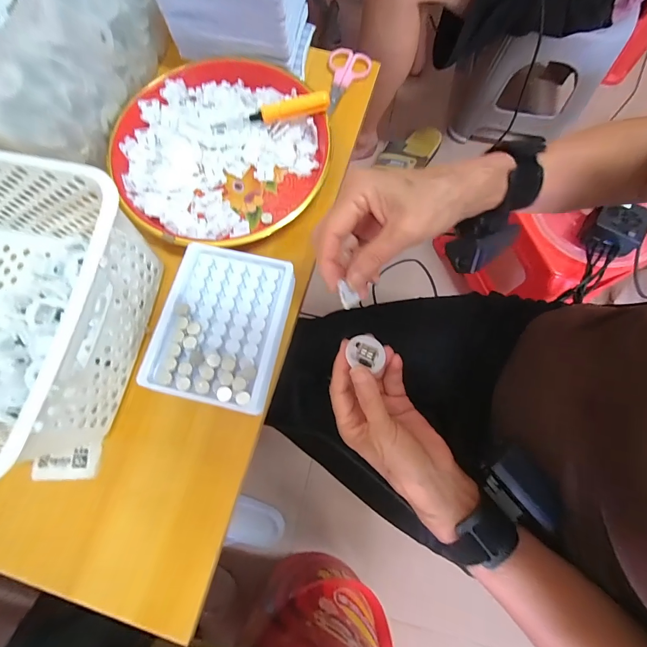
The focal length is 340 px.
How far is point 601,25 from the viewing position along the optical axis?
2.161 ft

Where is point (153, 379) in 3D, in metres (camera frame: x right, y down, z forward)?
(-0.134, 0.044, 0.266)

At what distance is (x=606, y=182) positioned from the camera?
0.283 metres

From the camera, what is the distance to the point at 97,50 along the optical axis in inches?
12.23

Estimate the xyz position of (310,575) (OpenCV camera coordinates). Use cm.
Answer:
(-2.5, 50.1, 67.1)

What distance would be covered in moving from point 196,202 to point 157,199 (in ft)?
0.118

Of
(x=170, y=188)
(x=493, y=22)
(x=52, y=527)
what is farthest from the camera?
(x=493, y=22)

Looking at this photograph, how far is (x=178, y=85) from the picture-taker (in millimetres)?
367

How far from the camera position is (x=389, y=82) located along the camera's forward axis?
0.723 m

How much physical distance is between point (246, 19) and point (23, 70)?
0.660ft

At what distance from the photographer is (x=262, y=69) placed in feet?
1.196

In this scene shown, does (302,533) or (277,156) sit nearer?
(277,156)

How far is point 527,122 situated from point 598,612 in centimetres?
99.6

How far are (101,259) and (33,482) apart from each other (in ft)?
0.684

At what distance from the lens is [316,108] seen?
34.2 cm

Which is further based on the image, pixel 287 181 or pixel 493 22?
pixel 493 22

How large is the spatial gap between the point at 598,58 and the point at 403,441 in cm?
97.2

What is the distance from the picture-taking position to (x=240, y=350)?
28.1 centimetres

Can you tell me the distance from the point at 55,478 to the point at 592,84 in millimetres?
1188

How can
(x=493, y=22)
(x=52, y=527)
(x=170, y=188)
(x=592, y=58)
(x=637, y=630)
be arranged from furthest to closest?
(x=592, y=58) > (x=493, y=22) > (x=170, y=188) > (x=52, y=527) > (x=637, y=630)

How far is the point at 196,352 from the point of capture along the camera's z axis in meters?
0.278

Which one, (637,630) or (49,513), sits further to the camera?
(49,513)

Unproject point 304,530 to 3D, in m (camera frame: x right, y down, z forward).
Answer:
(-0.041, 0.442, 0.721)
